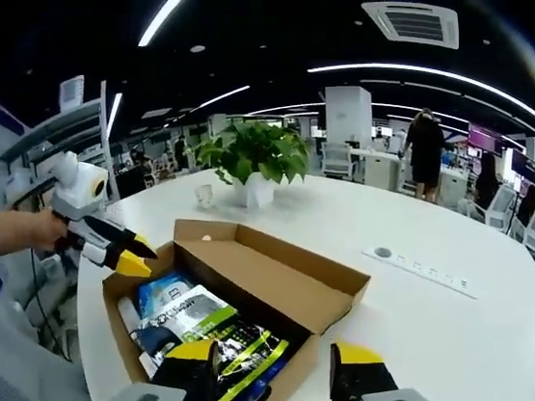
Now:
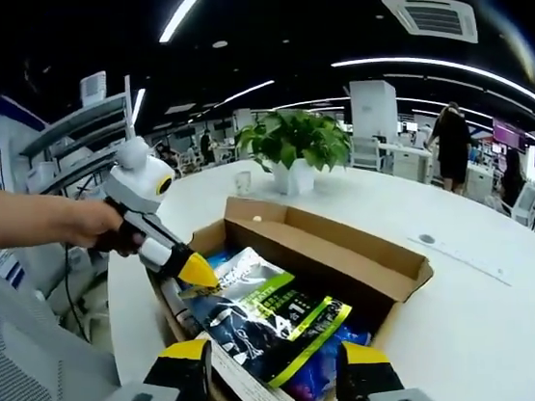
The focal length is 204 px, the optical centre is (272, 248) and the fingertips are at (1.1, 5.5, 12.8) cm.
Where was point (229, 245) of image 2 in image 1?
[179, 266]
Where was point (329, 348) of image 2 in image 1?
[259, 382]
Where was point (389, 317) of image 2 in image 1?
[300, 353]
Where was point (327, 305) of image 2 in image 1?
[264, 340]
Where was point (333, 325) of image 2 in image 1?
[266, 361]
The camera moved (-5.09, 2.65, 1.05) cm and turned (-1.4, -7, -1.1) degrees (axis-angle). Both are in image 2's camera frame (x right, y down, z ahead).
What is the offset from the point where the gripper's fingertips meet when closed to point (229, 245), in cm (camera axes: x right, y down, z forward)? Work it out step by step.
In image 1: (179, 266)
Lens distortion: too large to triangulate
Estimated depth ~ 34.9 cm
Right of the camera = (x - centre x) * depth / focal length = (229 - 272) * 34.9 / 204 = -7.4 cm
Down from the camera = (y - centre y) * depth / focal length = (245 - 248) * 34.9 / 204 = -0.5 cm
Offset = (right, down, depth) - fingertips = (-7.4, -0.5, 34.9) - (1.1, 5.5, 12.8) = (-8.5, -6.0, 22.1) cm
Between the fingers? no
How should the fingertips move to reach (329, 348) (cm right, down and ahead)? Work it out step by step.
In image 1: (259, 382)
Lens distortion: too large to triangulate
Estimated depth ~ 14.9 cm
Right of the camera ~ 4.6 cm
Down from the camera ~ 8.3 cm
Offset = (right, down, depth) - fingertips = (4.6, 8.3, 14.9) - (1.1, 5.5, 12.8) = (3.5, 2.8, 2.1) cm
Between the fingers? no
